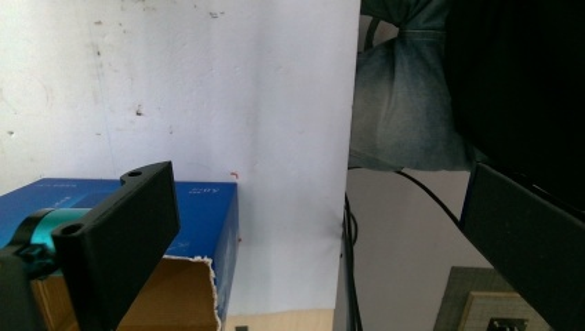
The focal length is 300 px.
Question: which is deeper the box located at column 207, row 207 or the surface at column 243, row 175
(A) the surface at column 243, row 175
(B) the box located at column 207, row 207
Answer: A

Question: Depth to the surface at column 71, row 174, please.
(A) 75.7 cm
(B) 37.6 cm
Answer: B

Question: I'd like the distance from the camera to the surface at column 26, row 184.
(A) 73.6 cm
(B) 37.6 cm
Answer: B

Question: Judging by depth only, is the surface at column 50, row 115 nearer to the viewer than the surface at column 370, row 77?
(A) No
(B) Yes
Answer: B

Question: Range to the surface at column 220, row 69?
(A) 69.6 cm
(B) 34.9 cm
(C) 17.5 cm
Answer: B

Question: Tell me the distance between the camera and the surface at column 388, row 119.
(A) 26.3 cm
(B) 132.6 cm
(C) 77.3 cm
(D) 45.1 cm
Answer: D

